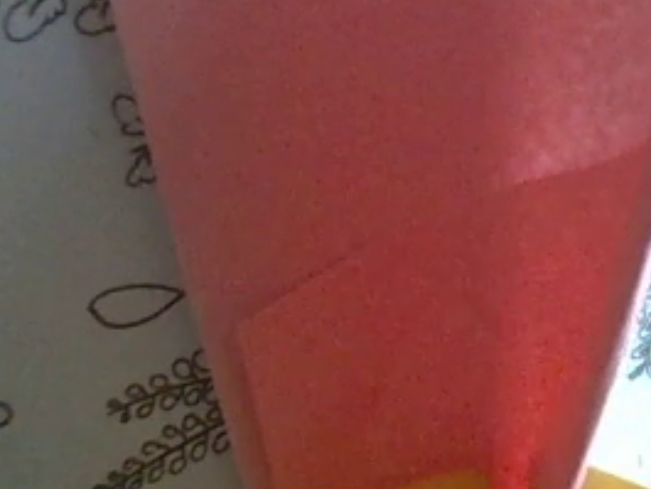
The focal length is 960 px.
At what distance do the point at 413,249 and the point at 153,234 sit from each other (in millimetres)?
23

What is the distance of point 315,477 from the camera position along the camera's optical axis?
0.089 meters

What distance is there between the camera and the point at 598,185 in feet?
0.310

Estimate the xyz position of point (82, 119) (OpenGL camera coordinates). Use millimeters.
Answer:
(-18, 10, -75)

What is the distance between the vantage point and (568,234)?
0.094 m

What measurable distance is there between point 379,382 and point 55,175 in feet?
0.110

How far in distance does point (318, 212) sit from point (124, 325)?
1.8cm

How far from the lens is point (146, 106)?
0.077 meters

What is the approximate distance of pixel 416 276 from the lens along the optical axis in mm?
88

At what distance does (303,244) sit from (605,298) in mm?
33

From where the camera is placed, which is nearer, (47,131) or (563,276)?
(47,131)

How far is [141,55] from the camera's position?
0.250ft

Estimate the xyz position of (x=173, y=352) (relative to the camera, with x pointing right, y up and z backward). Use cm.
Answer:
(-1.2, -0.9, -8.2)

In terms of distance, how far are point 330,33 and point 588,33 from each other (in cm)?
2.7

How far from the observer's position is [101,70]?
0.075 m

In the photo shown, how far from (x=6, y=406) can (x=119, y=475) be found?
1.1cm

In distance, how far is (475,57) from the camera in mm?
87

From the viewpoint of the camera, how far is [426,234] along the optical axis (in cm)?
8.8

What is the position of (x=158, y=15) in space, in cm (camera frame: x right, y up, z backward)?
(-1.3, 1.8, -7.6)
